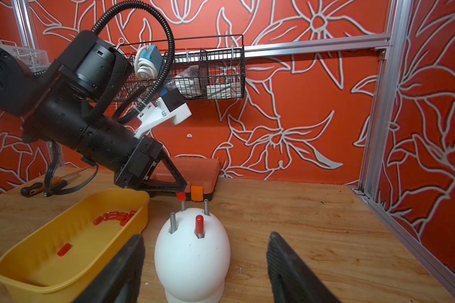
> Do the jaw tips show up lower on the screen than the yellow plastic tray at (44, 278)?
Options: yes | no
no
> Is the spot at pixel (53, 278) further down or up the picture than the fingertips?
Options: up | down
down
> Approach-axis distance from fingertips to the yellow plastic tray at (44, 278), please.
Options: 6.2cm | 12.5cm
12.5cm
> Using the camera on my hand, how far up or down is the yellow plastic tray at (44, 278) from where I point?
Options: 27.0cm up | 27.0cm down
27.0cm down
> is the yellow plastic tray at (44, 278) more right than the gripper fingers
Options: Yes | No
No
